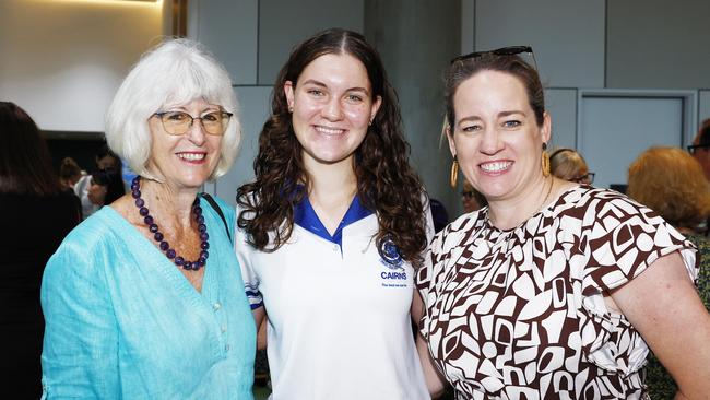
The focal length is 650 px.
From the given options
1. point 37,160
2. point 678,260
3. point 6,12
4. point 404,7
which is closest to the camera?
point 678,260

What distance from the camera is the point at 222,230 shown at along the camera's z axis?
206cm

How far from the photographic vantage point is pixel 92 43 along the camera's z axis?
32.6 ft

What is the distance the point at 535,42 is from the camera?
257 inches

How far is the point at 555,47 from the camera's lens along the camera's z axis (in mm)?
6520

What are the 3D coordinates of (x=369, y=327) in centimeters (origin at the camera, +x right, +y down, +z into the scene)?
(4, 39, 197)

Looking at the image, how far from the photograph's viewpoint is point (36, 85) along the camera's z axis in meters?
9.81

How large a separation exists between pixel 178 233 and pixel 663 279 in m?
1.27

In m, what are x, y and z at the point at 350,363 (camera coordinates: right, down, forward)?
(-0.01, 0.49, 1.95)

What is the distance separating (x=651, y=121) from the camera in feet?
21.7

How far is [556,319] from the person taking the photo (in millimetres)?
1578

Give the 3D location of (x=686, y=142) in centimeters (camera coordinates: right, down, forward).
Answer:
(335, -58, 657)

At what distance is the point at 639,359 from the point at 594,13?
5670mm

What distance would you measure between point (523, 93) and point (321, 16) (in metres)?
5.11

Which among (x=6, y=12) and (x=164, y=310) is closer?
(x=164, y=310)

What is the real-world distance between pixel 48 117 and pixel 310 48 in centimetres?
894

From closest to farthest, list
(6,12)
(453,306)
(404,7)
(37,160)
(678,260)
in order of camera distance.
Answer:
(678,260) → (453,306) → (37,160) → (404,7) → (6,12)

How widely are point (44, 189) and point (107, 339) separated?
1.55 metres

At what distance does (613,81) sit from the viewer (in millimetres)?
6523

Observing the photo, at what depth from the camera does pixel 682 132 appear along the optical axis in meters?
6.66

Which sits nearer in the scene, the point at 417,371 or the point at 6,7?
the point at 417,371

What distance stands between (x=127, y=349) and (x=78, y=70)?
9.39 m

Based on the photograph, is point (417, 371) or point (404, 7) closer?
point (417, 371)
